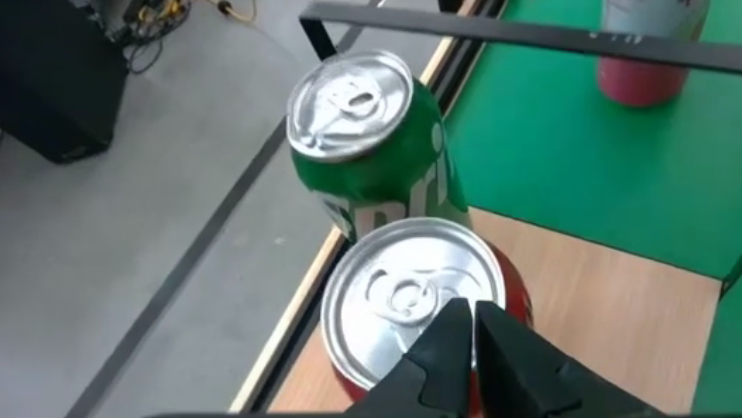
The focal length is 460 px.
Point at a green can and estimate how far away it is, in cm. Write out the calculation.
Location: (374, 164)
Endpoints: (297, 169), (443, 129)
Size in the image = √((443 − 297)² + (169 − 129)²) = 151 px
Physical size ≈ 6.0 cm
Distance = focal length × physical size / size in the image = 460 × 6.0 / 151 = 18.3 cm
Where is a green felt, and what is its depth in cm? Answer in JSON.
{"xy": [662, 180], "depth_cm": 31.2}
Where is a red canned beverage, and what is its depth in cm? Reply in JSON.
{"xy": [421, 263], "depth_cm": 12.5}
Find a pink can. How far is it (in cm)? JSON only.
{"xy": [653, 7], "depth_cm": 27.2}
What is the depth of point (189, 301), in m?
1.394
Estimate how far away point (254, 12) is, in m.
2.107
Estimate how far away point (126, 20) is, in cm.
231.6
